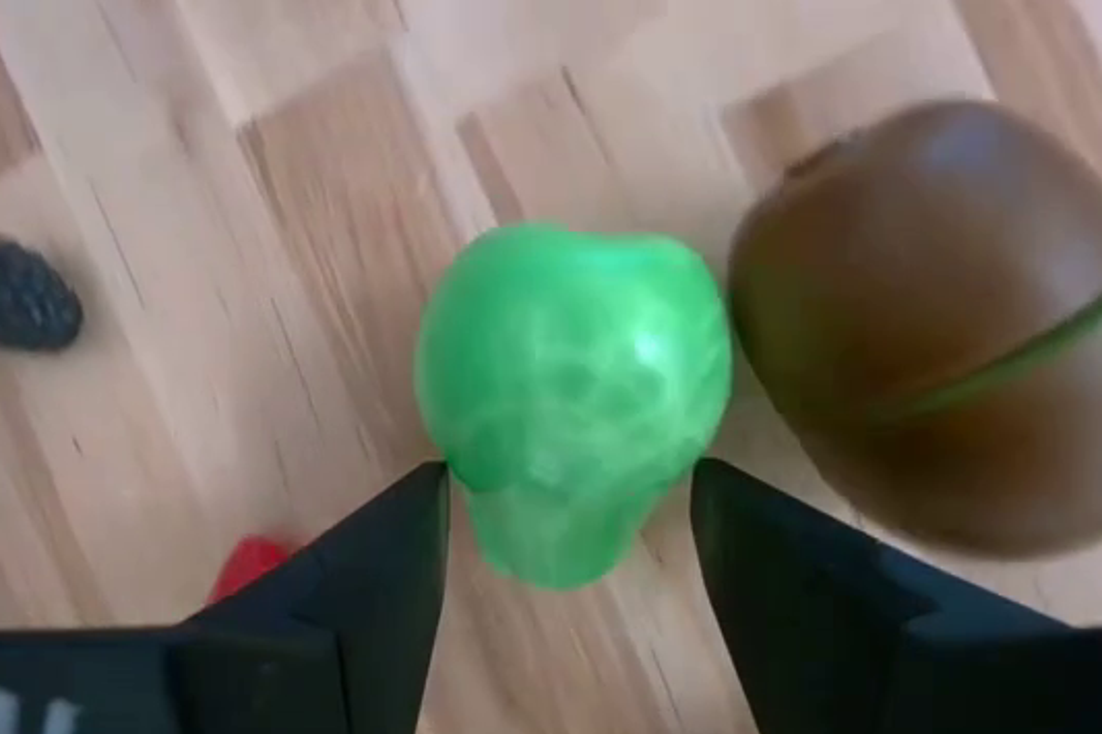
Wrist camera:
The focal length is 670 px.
Input: Ignore everything else; how wide is the bright green toy fruit located at (575, 393)?
[1] 50 mm
[2] 22 mm
[3] 33 mm
Output: 1
Input: The bright green toy fruit located at (575, 393) and the brown kiwi located at (947, 319): distance?
[1] 48 mm
[2] 24 mm
Output: 1
